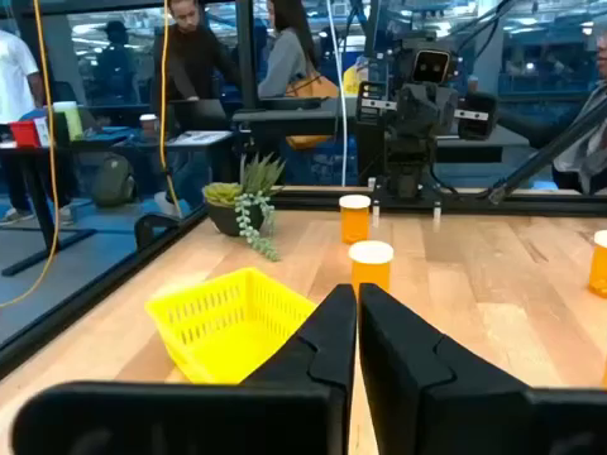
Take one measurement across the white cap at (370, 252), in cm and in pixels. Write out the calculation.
Actual size ≈ 4.6 cm
Endpoints: (349, 252), (393, 252)
Apparent size = 393 − 349 = 44 px
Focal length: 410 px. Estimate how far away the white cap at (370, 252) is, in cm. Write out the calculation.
Depth = focal length × actual size / apparent size = 410 × 4.6 / 44 = 42.9 cm
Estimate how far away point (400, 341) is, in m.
0.072
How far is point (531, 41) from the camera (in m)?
2.784
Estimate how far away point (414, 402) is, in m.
0.062
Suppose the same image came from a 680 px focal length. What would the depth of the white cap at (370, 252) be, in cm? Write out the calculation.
Depth = focal length × actual size / apparent size = 680 × 4.6 / 44 = 71.1 cm
